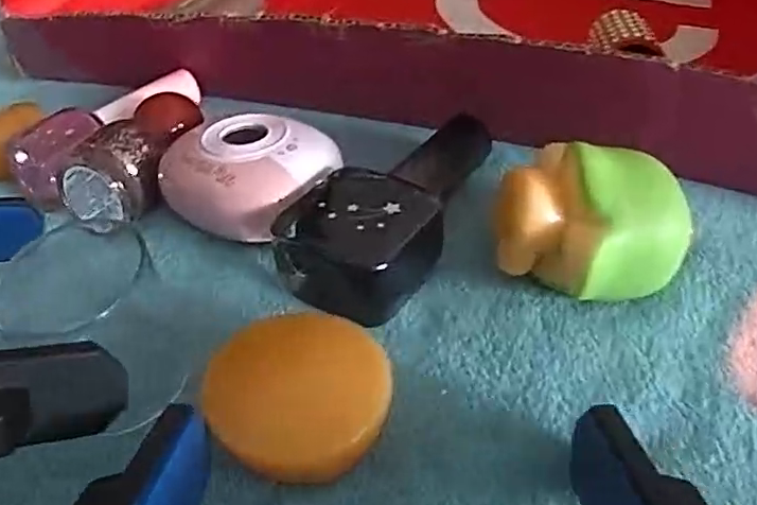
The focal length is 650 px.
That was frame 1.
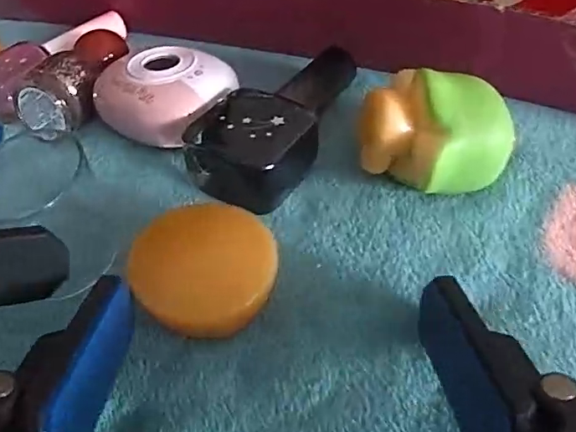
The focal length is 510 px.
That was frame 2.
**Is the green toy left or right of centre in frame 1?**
Right

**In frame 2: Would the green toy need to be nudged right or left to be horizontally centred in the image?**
Left

